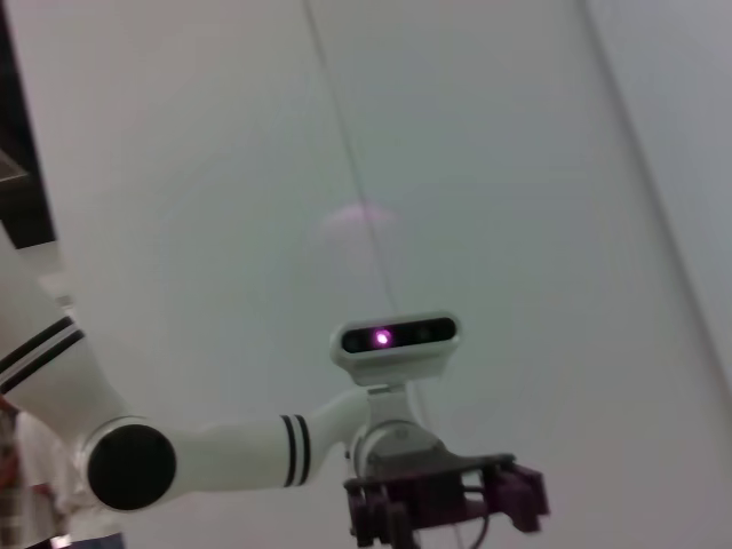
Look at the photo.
The surface at [642, 86] or the surface at [101, 467], farther from camera? Tell me briefly. The surface at [642, 86], by depth.
is the surface at [392, 41] behind the surface at [240, 532] depth-wise
Reply YES or NO. YES
What distance is the surface at [241, 24] from the camera at? Answer in a sentence. The surface at [241, 24] sits about 98.7 cm away.
What depth would a depth sensor at the camera report for the surface at [132, 114]? Answer in a sentence. It's roughly 95.2 cm from the lens.
Quick one: depth of the surface at [613, 382]? Tell me briefly. Close to 90.2 cm.
